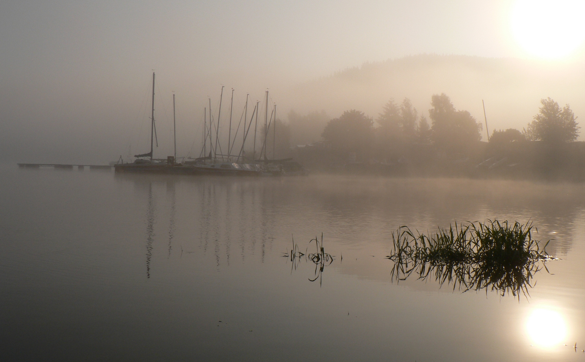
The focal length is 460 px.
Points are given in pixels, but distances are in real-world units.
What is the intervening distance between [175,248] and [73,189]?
29012 mm

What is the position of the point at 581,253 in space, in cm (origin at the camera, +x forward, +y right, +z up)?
(1237, 780, -196)

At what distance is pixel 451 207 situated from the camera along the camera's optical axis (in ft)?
86.7

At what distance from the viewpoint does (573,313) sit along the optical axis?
7.09 m

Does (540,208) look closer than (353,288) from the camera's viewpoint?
No

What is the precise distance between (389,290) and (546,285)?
3.19 meters

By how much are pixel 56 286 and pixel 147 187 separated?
32.3 meters

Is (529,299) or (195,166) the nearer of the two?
(529,299)

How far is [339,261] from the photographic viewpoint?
35.7 ft

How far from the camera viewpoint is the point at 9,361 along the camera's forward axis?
498cm

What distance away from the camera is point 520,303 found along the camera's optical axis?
7.71 metres

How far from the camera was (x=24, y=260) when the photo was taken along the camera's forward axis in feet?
33.0

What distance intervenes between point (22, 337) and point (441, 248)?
8416mm

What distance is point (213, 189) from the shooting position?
3875 centimetres

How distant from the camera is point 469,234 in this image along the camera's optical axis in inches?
612

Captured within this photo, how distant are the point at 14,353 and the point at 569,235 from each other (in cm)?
1665

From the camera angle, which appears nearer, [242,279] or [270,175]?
[242,279]

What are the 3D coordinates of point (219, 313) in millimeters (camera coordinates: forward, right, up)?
(6785, -1081, -1955)

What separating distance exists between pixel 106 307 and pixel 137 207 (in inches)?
659

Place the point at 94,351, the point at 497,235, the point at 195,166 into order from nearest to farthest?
the point at 94,351, the point at 497,235, the point at 195,166

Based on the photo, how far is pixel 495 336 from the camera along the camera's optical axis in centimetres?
618

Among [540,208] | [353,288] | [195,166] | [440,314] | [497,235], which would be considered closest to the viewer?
[440,314]

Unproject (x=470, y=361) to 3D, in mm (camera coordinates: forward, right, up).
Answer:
(5340, 2071, -2101)
